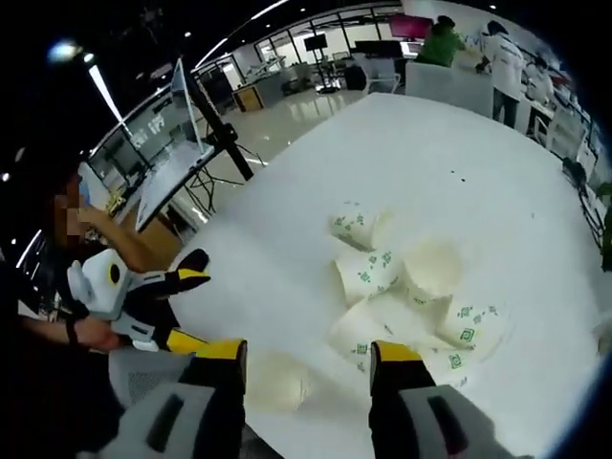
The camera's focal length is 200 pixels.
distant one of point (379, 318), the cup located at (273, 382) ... The cup located at (273, 382)
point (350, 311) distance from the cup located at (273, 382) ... 0.5 feet
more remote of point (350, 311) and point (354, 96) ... Point (354, 96)
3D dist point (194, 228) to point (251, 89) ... 12.0 feet
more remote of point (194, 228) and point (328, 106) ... Point (328, 106)
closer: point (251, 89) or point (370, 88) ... Point (370, 88)
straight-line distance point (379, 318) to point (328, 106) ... 11.3 feet
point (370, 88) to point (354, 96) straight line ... 5.6 feet
